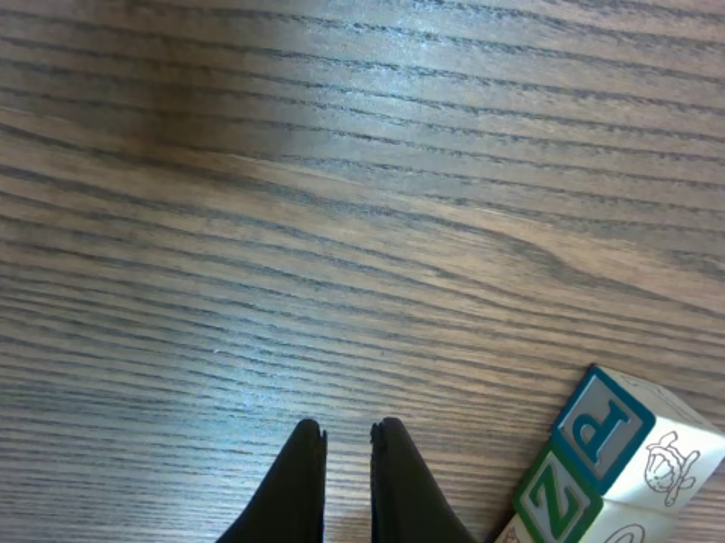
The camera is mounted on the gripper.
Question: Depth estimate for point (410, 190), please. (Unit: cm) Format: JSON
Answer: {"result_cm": 13.0}

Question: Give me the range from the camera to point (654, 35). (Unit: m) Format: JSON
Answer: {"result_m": 0.128}

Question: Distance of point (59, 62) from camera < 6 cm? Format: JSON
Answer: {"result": false}

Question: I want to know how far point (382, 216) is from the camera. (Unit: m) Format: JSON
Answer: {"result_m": 0.132}

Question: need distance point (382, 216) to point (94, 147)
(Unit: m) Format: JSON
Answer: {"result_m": 0.072}

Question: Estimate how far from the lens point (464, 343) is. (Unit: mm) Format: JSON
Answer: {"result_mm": 151}

